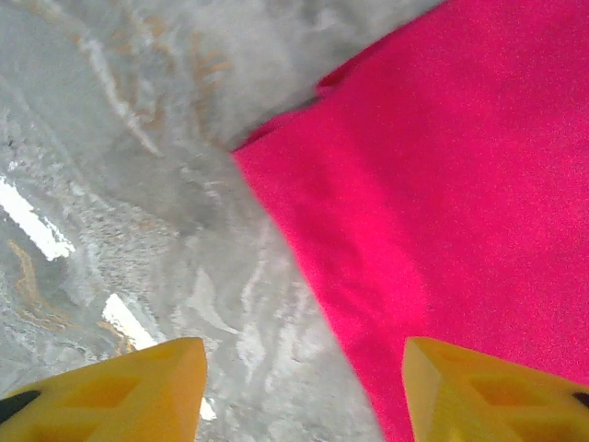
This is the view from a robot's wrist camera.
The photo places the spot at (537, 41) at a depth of 16.3 cm.
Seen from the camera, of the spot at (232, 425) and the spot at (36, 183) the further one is the spot at (232, 425).
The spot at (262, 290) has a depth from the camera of 16.0 cm.
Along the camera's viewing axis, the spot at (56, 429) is 6.0 cm out.
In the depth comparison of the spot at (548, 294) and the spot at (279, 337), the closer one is the spot at (279, 337).
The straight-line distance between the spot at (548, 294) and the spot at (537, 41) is 15.0 cm.
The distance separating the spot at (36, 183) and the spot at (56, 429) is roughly 9.0 cm.
